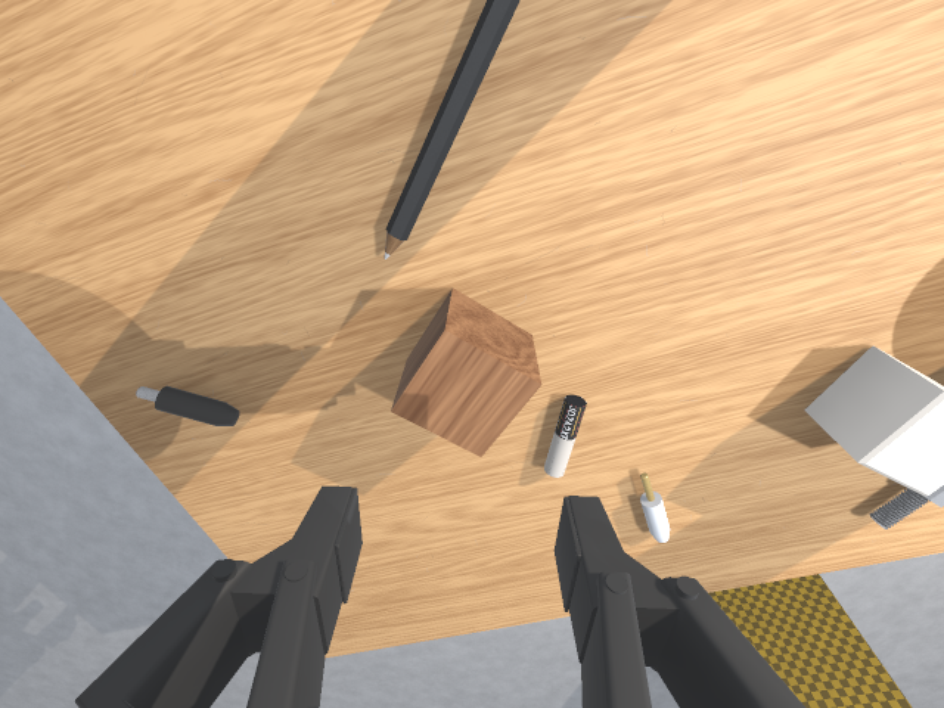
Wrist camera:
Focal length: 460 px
Prompt: Gripper-frame vertical error to the point at [193, 93]?
Response: 10.4 cm up

Prompt: gripper to the point at [230, 83]: go left or go right?
Response: left

Prompt: From where this photo was taken, how far away is the cube at [887, 419]?
Response: 18.5 cm

Prompt: The cube at [468, 375] is the target. How far do I shift sideways and vertically to align?
Response: 0.1 cm to the right, 1.4 cm up

